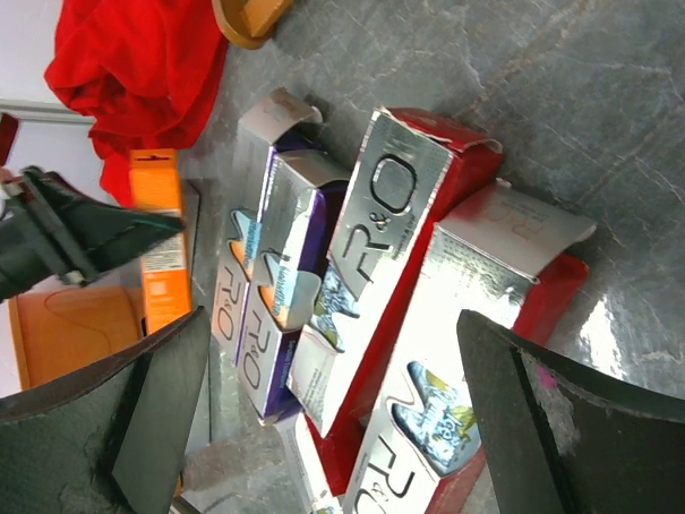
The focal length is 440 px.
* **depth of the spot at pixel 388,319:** 21.7cm
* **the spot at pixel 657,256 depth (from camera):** 15.7cm
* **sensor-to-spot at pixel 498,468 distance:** 11.4cm
